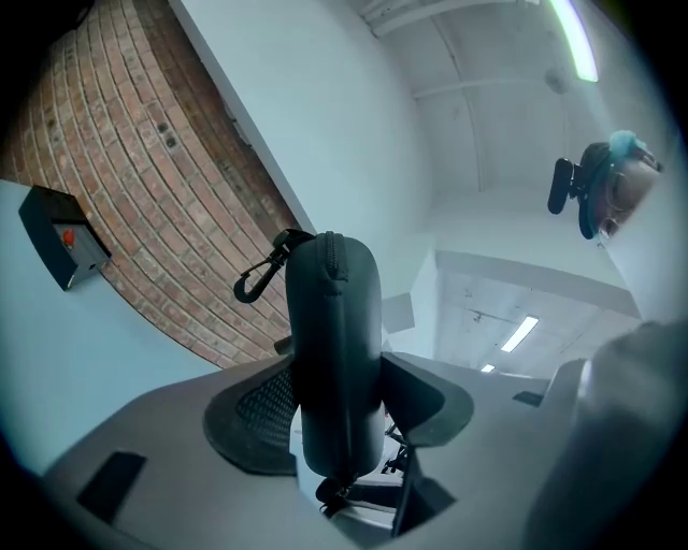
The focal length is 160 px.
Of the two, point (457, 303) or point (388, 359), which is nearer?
point (388, 359)

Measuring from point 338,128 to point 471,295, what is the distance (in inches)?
115.51

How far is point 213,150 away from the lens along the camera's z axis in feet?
1.29

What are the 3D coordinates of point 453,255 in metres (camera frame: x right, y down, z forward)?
(0.861, -0.150, 1.094)

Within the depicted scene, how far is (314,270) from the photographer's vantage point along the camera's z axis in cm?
8.8

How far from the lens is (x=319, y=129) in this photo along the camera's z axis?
1.705ft

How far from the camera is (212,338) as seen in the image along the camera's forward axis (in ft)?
1.69

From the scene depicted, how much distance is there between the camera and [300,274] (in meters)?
0.09

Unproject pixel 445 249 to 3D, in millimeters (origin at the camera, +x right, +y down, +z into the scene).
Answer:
(805, -192, 1112)

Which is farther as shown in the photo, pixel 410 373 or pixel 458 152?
pixel 458 152

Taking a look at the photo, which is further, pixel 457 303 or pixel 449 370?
pixel 457 303

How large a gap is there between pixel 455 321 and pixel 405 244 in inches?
114.00

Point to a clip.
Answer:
(258, 277)

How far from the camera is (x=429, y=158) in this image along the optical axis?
136.4cm

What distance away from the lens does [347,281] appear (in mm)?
87

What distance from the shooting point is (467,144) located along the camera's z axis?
1104 mm

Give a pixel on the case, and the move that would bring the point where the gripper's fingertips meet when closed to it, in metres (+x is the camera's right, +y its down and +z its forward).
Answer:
(334,322), offset (-0.011, -0.027, -0.023)

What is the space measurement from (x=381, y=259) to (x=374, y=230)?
0.19 m

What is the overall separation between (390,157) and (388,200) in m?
0.29
